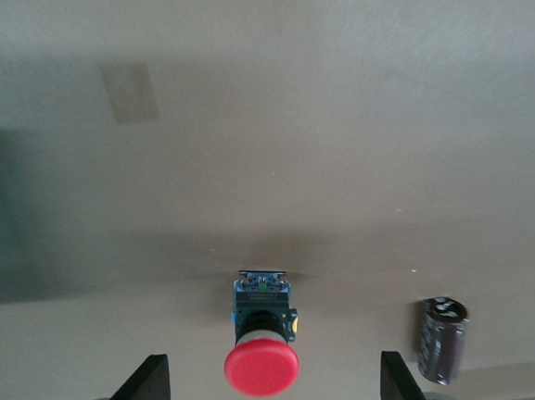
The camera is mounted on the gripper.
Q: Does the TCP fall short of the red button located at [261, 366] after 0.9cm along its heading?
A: yes
